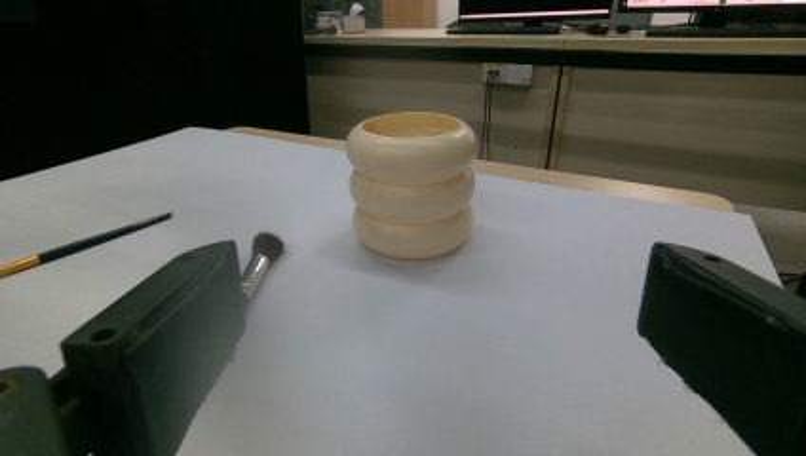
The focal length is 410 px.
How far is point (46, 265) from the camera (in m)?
0.339
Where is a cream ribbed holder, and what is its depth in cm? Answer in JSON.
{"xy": [413, 149], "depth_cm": 28.6}
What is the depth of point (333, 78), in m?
1.768
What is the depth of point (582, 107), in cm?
143.8
